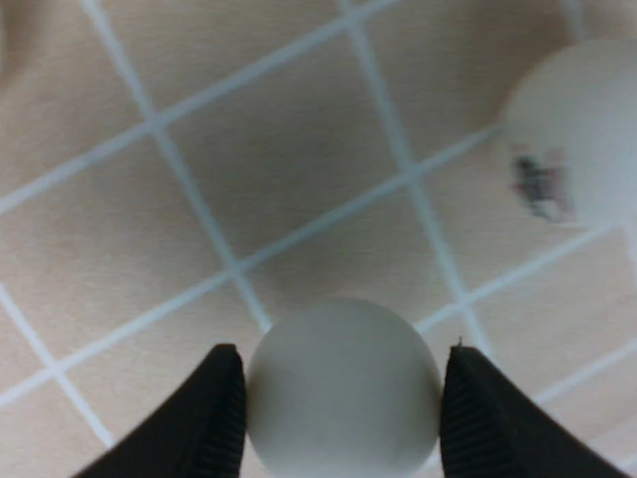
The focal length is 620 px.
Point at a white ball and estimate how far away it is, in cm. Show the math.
Pixel: (600, 116)
Edges: (601, 40), (601, 224)
Span in pixels = 224 - 40 = 184 px
True span ~ 3.7 cm
Distance from the camera = focal length * true span / span in pixels = 620 * 3.7 / 184 = 12.5 cm
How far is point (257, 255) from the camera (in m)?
0.148
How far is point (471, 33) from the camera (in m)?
0.140
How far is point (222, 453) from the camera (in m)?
0.096
